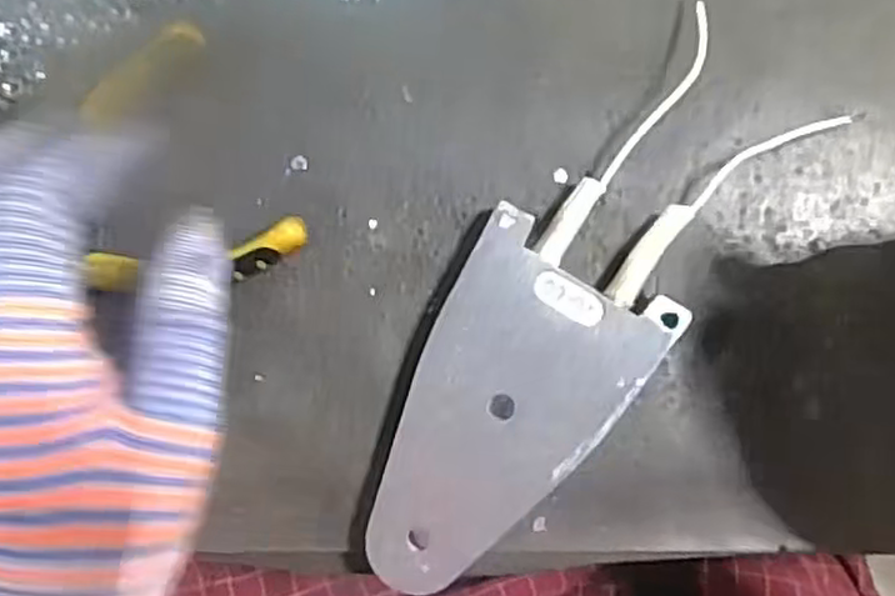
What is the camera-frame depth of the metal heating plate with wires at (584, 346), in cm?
28.2
